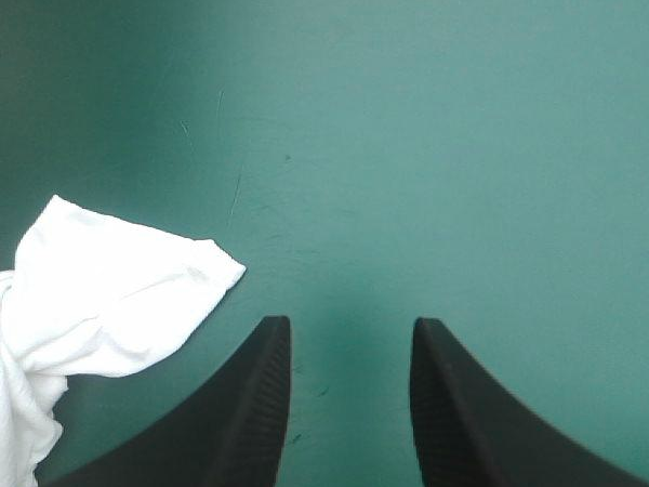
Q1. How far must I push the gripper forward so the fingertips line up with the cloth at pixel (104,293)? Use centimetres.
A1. 20.3 cm

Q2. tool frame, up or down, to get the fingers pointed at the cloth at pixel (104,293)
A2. down

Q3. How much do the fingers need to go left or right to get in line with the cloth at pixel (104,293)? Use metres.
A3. 0.157 m to the left

